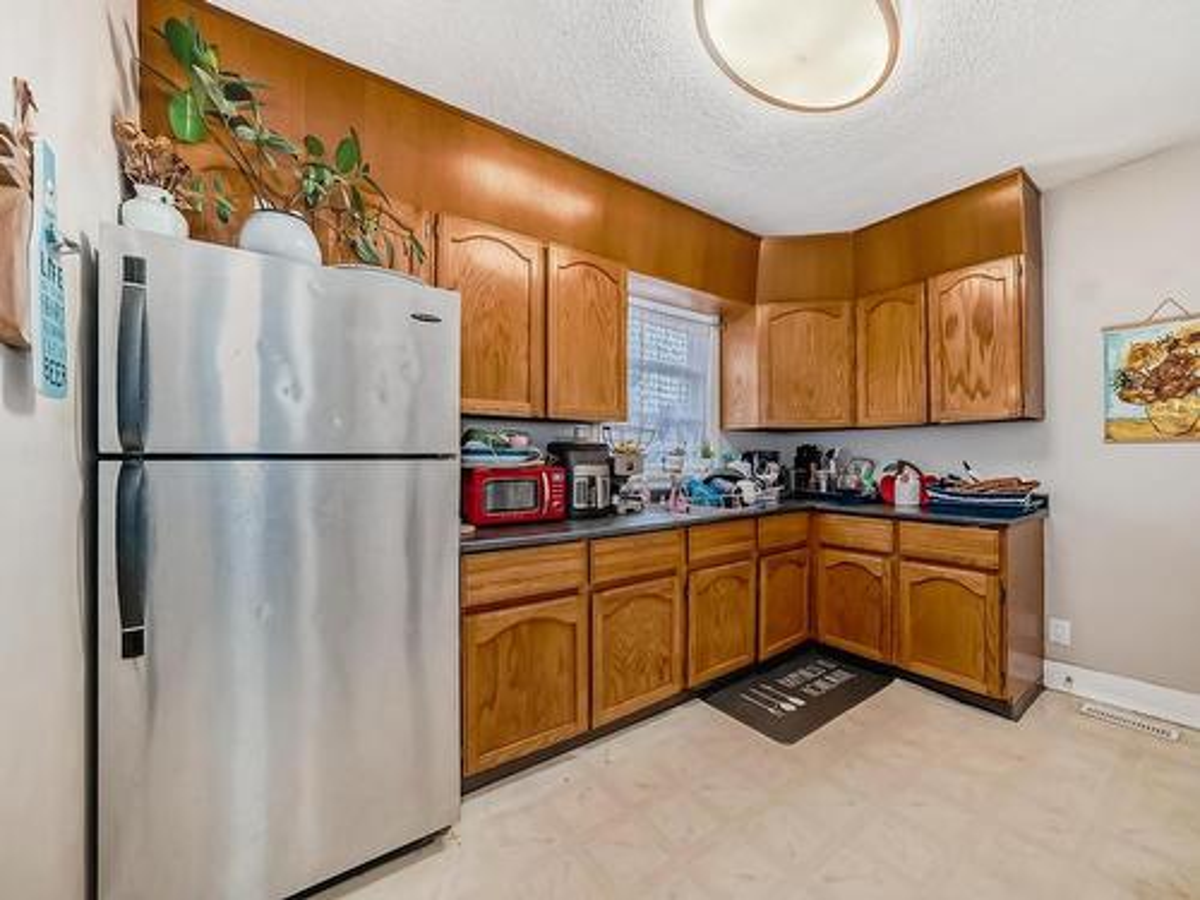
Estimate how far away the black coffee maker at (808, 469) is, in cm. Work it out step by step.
Edge pixels: (808, 443), (805, 493)
True size ~ 34.3 cm
Size in the image = sqrt((808 - 805)**2 + (493 - 443)**2) = 50 px
Focal length ~ 530 px
Distance = focal length * true size / size in the image = 530 * 34.3 / 50 = 363.6 cm
